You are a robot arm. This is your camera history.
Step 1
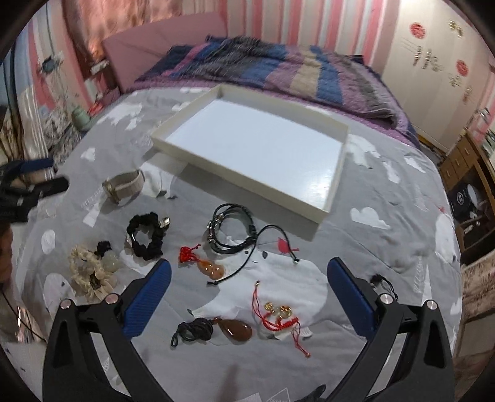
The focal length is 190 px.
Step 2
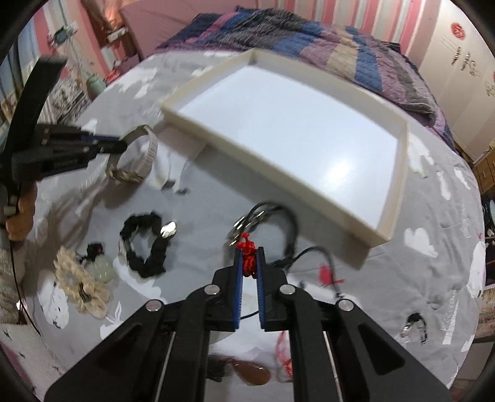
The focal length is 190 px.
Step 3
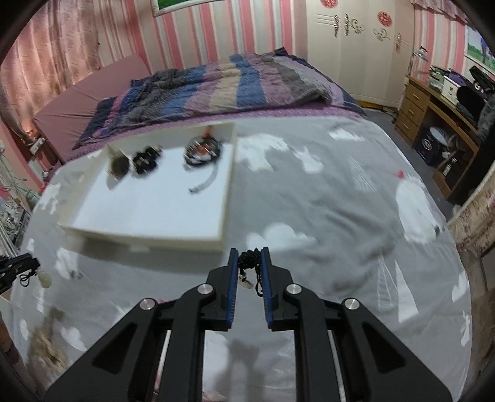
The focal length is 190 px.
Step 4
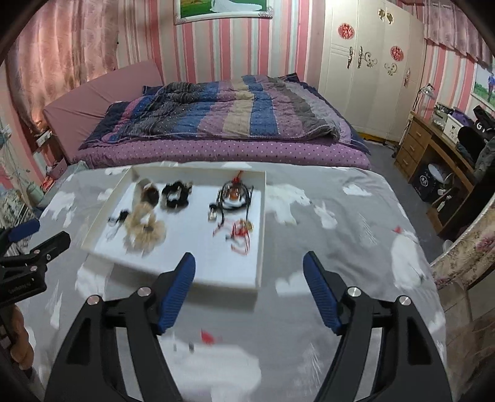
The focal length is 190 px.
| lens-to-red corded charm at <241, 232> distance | 32.3 centimetres. |
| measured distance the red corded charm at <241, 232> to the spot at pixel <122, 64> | 257.9 centimetres. |
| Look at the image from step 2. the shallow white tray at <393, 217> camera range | 16.1 centimetres. |
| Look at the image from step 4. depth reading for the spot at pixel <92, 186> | 39.6 centimetres. |
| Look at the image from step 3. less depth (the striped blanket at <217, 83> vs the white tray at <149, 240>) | The white tray. |
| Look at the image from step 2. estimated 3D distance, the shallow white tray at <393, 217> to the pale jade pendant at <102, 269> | 33.4 centimetres. |
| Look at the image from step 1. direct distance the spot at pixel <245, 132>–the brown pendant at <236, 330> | 33.2 centimetres. |
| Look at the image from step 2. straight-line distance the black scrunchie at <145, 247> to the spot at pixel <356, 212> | 24.0 centimetres. |
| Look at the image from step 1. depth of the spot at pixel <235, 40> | 136.9 centimetres. |
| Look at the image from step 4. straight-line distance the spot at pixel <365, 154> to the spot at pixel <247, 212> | 103.7 centimetres. |
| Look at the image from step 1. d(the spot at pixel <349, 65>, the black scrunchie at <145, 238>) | 227.8 centimetres. |
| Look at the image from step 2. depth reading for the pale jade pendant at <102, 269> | 16.6 centimetres. |
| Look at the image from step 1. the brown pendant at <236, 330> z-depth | 17.8 centimetres. |
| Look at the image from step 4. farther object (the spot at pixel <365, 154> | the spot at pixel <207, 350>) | The spot at pixel <365, 154>. |
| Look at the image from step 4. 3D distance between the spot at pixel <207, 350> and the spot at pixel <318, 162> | 101.6 centimetres. |
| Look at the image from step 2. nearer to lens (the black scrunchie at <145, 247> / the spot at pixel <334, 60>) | The black scrunchie at <145, 247>. |
